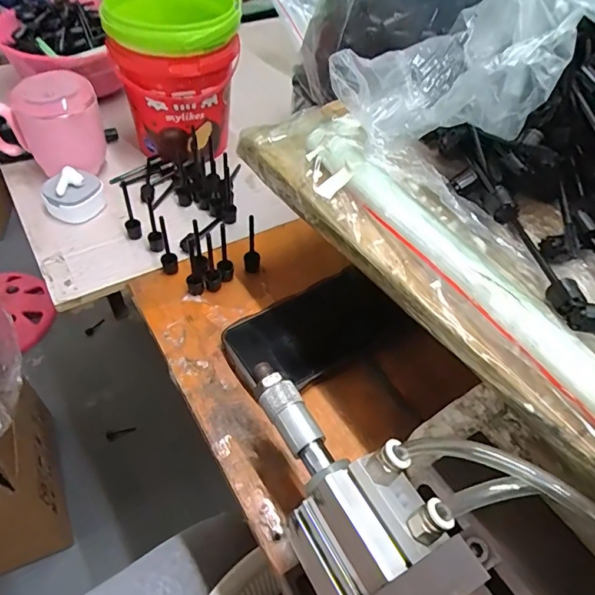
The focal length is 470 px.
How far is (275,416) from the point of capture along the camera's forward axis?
27.8cm

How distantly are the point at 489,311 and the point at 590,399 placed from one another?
0.06 m

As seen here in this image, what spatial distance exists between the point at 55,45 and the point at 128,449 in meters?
0.82

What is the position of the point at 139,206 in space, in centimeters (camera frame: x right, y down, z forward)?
(-16.9, -9.7, 49.9)

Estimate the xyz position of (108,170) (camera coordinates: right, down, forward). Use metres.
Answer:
(-0.213, -0.142, 0.524)

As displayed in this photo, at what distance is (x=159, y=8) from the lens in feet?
1.67

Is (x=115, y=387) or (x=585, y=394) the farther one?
(x=115, y=387)

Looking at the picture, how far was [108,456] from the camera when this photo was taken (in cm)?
103.9

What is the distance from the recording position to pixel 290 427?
273 millimetres

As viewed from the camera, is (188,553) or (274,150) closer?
(274,150)

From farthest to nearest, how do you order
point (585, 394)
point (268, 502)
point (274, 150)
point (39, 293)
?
point (39, 293) → point (274, 150) → point (268, 502) → point (585, 394)

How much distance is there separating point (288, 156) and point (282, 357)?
153 mm

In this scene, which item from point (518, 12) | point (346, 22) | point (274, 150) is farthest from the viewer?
point (346, 22)

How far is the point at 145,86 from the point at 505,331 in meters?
0.41

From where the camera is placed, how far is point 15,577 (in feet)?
2.85

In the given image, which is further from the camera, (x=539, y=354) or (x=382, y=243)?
(x=382, y=243)

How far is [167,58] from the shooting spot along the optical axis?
17.39 inches

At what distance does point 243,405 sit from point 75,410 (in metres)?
0.84

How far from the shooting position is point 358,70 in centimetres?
27.7

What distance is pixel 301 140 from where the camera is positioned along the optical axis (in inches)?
13.38

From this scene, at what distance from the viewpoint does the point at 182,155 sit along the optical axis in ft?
1.71

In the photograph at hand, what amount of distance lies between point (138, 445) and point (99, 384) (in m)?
0.17

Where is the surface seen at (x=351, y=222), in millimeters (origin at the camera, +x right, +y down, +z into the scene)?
(33, -47, 298)
